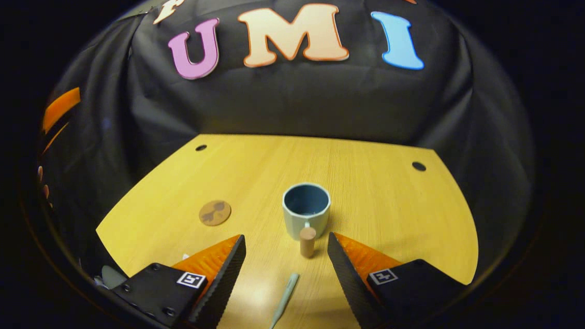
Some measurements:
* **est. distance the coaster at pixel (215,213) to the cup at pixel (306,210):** 21.3 cm
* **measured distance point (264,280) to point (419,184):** 47.9 cm
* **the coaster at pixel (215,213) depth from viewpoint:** 34.5 cm
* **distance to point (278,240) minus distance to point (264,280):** 7.5 cm
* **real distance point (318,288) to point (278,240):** 13.4 cm
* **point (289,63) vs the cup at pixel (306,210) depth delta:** 17.2 cm
